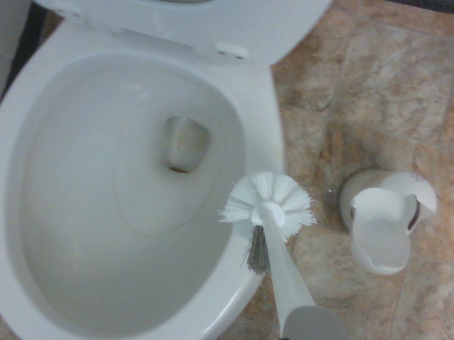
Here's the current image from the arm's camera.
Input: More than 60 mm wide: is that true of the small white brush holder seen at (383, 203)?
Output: Yes
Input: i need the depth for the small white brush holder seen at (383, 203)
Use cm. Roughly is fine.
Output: Roughly 72 cm
